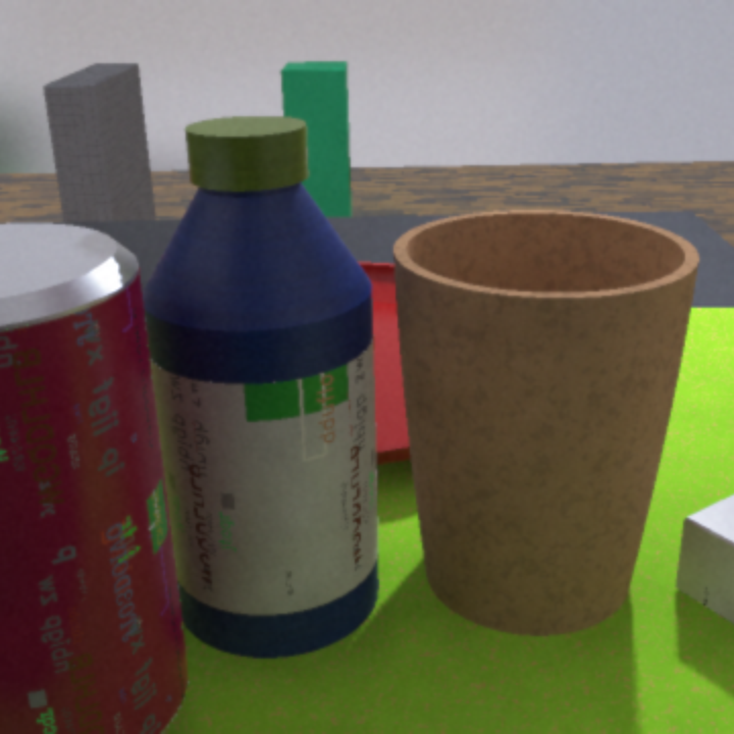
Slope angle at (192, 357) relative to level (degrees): 90°
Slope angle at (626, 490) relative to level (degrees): 84°
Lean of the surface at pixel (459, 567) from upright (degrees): 6°
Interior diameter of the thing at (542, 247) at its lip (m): 0.07m
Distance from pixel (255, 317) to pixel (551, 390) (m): 0.07m
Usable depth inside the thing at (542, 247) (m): 0.10m
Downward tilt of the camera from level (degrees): 24°
